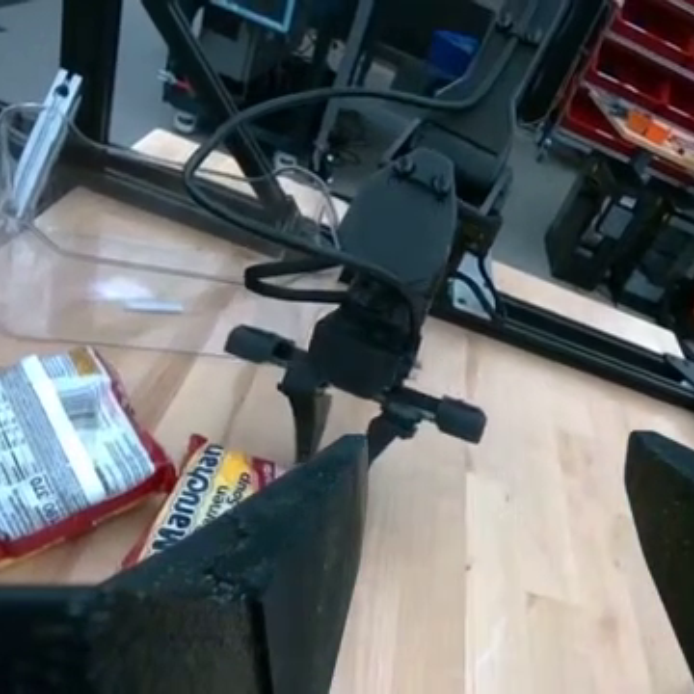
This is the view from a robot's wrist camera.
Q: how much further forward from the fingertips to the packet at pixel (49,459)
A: Around 19.8 centimetres to go.
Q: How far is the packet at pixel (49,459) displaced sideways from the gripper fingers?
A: 22.1 centimetres left, more or less.
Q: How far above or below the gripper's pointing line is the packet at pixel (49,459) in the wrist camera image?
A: About 11.9 centimetres down.
